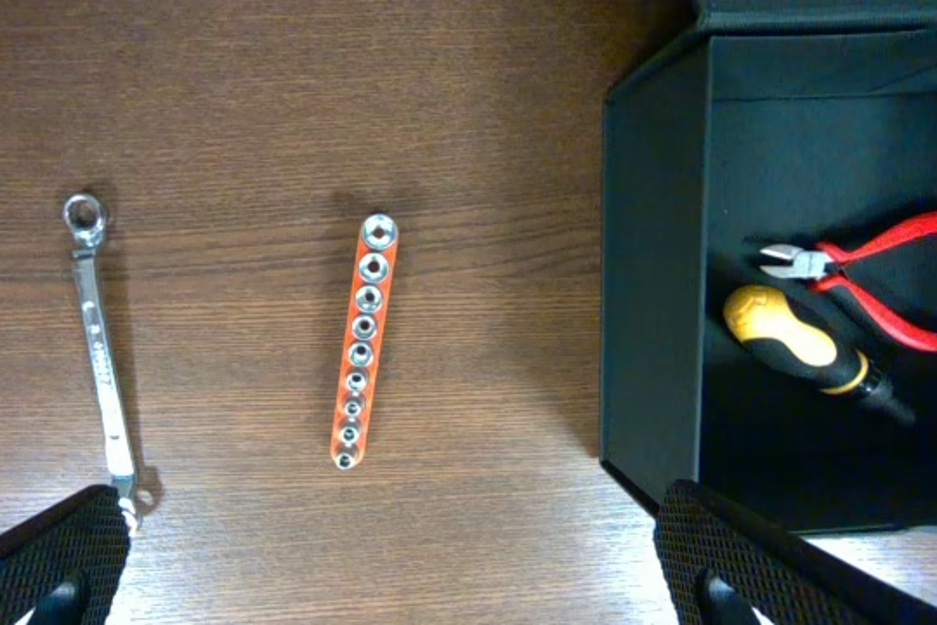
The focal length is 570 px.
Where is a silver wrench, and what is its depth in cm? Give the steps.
Position in the image: (84, 210)
Edge pixels: (80, 193), (140, 525)
Size in the image = √((140 - 80)² + (525 - 193)²) = 337 px
Real size ≈ 16.5 cm
Depth = focal length · real size / size in the image = 570 · 16.5 / 337 = 27.9 cm
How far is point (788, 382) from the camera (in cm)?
27.9
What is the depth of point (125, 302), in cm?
27.2
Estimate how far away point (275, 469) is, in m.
0.282
